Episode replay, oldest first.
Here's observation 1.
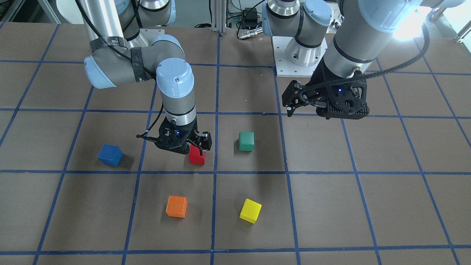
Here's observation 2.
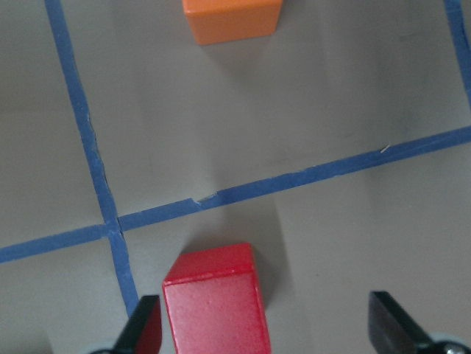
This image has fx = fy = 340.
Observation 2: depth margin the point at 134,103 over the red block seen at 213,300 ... 4 cm.
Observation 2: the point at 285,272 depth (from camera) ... 22 cm.
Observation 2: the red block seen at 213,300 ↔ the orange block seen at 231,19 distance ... 14 cm.
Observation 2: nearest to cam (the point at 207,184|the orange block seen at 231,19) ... The orange block seen at 231,19.
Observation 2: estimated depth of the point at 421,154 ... 22 cm.
